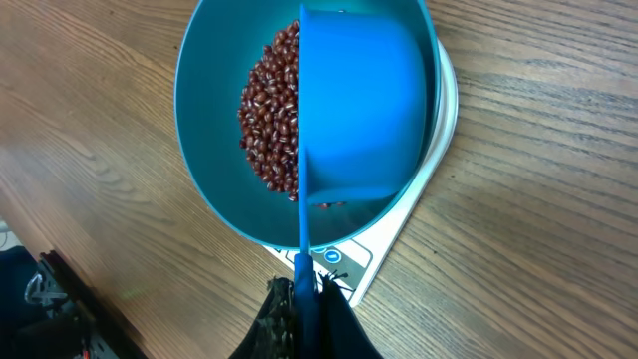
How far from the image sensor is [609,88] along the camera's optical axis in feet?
0.607

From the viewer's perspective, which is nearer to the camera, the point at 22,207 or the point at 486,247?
the point at 486,247

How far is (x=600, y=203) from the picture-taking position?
19.1cm

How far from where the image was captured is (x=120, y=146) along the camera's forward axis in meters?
0.418

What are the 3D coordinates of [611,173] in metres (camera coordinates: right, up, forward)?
(0.173, 0.003, 0.188)

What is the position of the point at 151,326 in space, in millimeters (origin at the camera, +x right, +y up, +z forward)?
(-218, -196, 423)

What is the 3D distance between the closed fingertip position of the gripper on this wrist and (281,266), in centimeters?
22.2

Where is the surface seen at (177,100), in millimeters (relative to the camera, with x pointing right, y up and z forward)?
(-90, 51, 210)

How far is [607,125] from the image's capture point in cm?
18.7

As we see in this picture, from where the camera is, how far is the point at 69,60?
0.460m

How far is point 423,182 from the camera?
0.219 metres

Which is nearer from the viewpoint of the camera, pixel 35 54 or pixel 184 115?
pixel 184 115

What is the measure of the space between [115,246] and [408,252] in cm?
40.4

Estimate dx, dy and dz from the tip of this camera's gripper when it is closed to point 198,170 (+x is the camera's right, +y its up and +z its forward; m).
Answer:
(-0.078, 0.040, 0.121)

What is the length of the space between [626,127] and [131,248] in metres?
0.505

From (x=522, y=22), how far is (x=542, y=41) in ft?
0.057

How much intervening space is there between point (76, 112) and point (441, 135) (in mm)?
503

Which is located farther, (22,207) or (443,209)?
(22,207)

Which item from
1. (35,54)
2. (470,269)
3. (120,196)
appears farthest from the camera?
(35,54)

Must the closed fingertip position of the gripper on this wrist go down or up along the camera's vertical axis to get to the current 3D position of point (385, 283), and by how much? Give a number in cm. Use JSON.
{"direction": "down", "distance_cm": 5.1}

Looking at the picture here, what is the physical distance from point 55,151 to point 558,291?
2.130 ft

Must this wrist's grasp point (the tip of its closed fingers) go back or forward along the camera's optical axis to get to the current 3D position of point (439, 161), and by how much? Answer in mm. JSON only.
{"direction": "forward", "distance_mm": 123}

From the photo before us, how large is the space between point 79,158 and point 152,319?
0.257 metres

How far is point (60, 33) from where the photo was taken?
465mm

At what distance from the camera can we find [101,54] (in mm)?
421

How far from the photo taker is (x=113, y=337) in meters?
0.439

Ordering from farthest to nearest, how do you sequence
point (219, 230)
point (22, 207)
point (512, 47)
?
1. point (22, 207)
2. point (219, 230)
3. point (512, 47)
